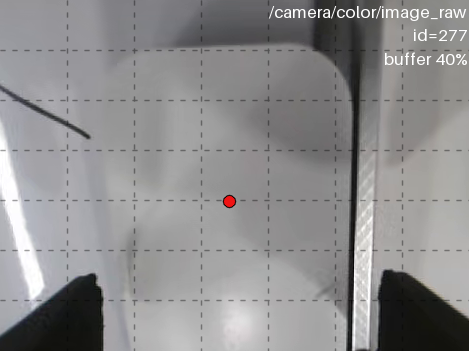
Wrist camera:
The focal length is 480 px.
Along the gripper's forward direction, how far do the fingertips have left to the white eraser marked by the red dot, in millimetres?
9 mm.

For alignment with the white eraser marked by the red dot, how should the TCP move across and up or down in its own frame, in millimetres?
Left 2 mm, up 24 mm.

